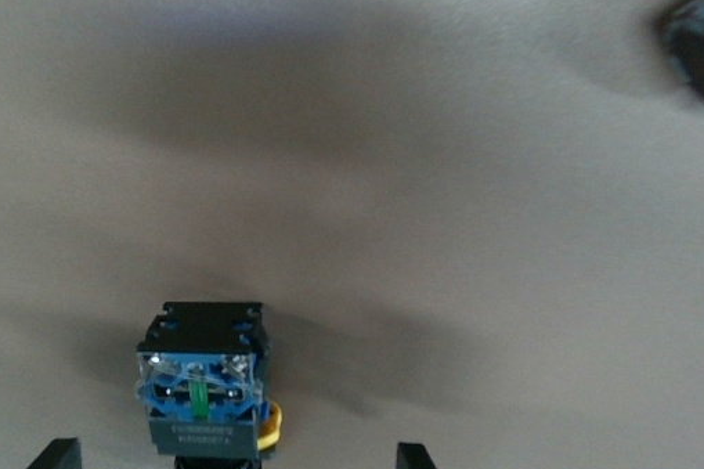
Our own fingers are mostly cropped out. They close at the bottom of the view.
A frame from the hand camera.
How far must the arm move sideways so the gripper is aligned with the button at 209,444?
left by 10 mm
